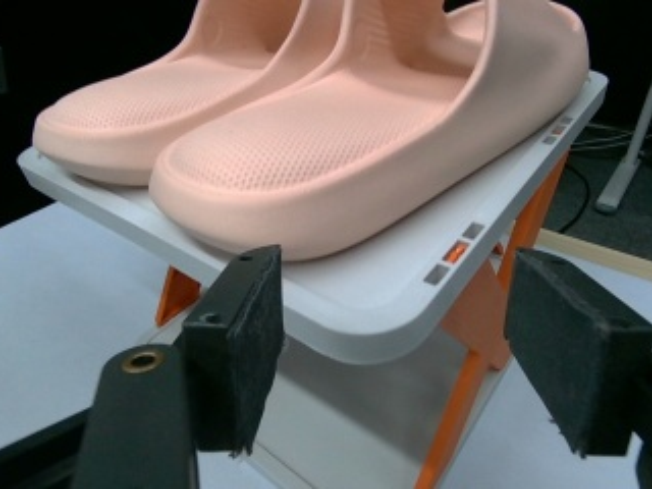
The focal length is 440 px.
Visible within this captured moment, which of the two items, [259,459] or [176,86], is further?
[259,459]

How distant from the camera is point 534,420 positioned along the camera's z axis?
0.903 ft

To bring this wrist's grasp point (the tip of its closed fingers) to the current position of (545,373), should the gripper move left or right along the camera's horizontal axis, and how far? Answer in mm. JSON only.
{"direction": "right", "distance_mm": 25}

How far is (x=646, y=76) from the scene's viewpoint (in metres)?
1.77

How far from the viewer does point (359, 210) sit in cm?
14.5

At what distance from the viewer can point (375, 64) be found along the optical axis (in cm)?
23.1

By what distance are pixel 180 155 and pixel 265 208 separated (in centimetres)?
4.1

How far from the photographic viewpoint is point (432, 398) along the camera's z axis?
0.28 m

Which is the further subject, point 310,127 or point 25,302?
point 25,302

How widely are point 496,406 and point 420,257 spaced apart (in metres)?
0.19

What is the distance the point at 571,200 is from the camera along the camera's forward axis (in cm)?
160.9

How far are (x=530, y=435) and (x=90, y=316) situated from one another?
35.8 cm

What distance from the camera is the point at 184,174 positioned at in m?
0.14

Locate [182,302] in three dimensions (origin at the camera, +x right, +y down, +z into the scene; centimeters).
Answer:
(-11.7, 4.8, 37.1)

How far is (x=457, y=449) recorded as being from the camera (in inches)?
10.16

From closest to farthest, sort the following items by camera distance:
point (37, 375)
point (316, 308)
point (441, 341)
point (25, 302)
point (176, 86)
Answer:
point (316, 308)
point (176, 86)
point (441, 341)
point (37, 375)
point (25, 302)

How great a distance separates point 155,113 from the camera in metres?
0.20

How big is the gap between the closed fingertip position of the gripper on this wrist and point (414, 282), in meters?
0.03

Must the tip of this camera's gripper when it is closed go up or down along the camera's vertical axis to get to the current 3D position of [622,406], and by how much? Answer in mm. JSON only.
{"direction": "down", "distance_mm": 19}

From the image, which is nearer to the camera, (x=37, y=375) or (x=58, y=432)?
(x=58, y=432)

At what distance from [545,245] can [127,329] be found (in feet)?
1.27

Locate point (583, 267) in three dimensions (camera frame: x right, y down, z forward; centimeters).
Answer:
(22.9, 2.1, 37.9)

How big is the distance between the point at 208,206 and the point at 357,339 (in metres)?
0.06

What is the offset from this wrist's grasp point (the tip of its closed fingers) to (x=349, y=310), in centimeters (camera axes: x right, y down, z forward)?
(-0.9, 1.3, 1.6)

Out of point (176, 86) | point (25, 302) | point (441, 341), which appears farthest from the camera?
point (25, 302)

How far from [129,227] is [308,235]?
0.275 feet

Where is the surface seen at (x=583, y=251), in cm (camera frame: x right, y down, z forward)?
(25.1, 0.7, 41.4)
